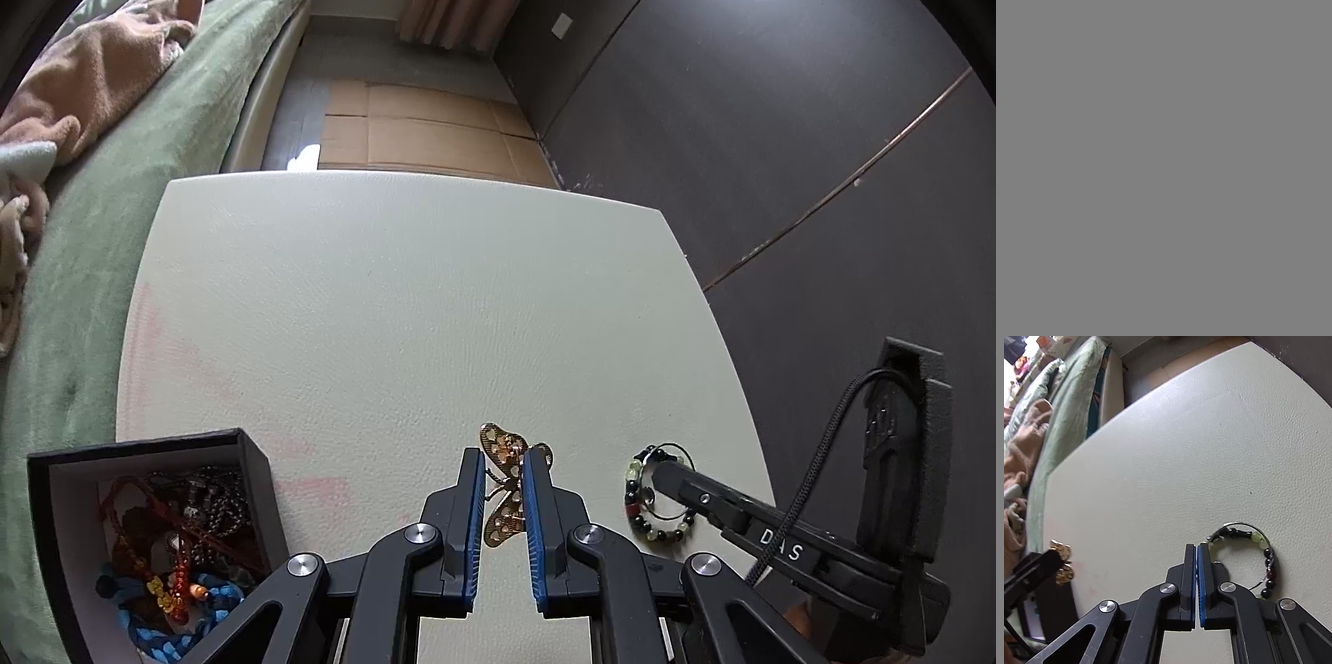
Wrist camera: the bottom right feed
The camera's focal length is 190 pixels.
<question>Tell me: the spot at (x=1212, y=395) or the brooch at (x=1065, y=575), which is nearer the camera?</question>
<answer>the brooch at (x=1065, y=575)</answer>
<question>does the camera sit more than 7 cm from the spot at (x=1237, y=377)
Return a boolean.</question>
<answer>true</answer>
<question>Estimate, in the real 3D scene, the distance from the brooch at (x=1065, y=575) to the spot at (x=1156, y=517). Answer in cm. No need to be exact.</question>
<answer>10 cm</answer>
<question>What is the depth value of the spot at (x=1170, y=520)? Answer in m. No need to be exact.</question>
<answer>0.17 m</answer>
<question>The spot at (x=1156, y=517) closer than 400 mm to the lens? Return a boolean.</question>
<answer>true</answer>
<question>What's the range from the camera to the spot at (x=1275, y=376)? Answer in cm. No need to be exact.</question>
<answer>15 cm</answer>
